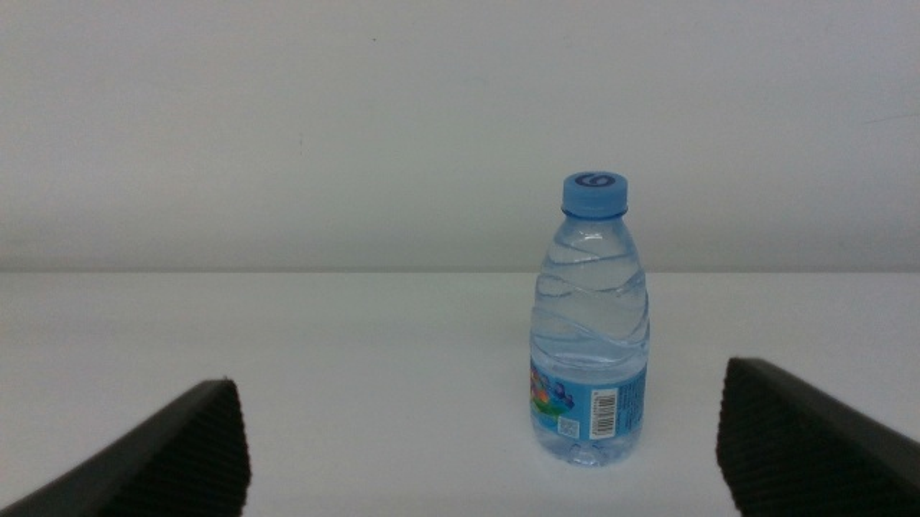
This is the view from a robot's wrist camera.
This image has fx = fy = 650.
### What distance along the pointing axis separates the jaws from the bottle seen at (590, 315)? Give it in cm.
Around 20.5cm forward.

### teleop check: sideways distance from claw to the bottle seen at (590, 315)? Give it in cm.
About 6.1cm right, I think.

